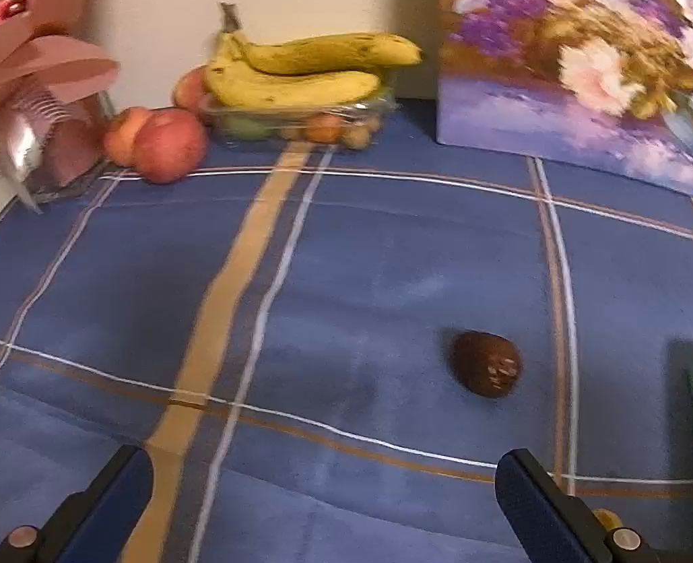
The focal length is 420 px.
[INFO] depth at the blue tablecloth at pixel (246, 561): 16.9 centimeters.
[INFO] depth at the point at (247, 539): 17.6 centimeters.
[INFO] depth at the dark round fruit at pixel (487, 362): 20.7 centimeters.
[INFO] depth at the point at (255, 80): 36.2 centimeters.
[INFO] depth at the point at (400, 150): 37.2 centimeters.
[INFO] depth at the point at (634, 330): 23.4 centimeters.
